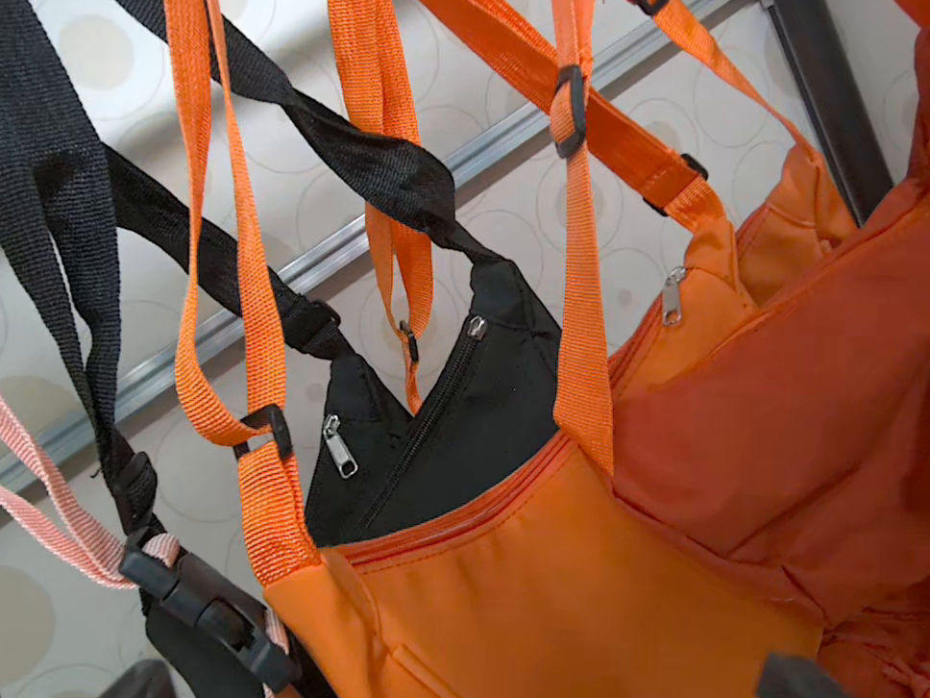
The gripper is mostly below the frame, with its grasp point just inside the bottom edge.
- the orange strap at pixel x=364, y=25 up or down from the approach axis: Up
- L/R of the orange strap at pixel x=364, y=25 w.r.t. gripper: Left
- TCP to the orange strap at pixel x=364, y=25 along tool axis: 269 mm
